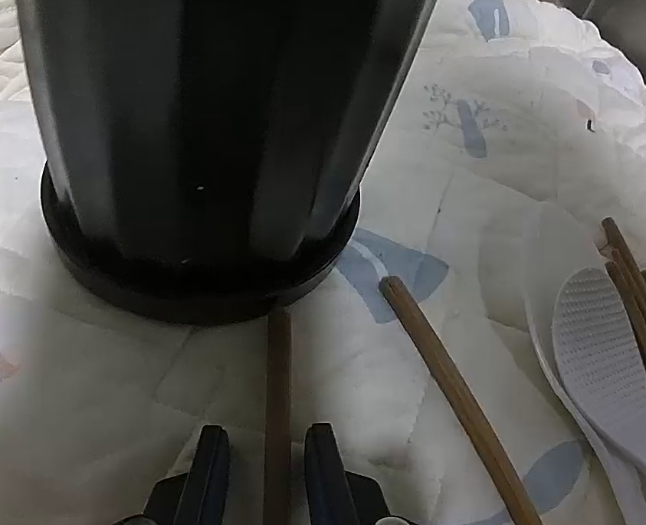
**depth of point (399, 28)
Options: 53 millimeters | 33 millimeters | 142 millimeters | 87 millimeters**
87 millimeters

**Answer this for the image: point (319, 451) closer to the camera than point (400, 262)?
Options: Yes | No**
Yes

**farther from camera: point (619, 401) or point (631, 303)?
Options: point (619, 401) | point (631, 303)**
point (631, 303)

**Hey, which is nearer the camera, point (585, 18) or point (627, 267)?
Options: point (627, 267) | point (585, 18)**
point (627, 267)

**Distance of point (400, 262) relative to point (399, 28)?
Options: 53 millimeters | 99 millimeters**
99 millimeters

**Roughly how far is point (631, 303) from point (619, 401) in the actual scene?
Options: 32 millimeters | 17 millimeters | 9 millimeters | 58 millimeters**
58 millimeters

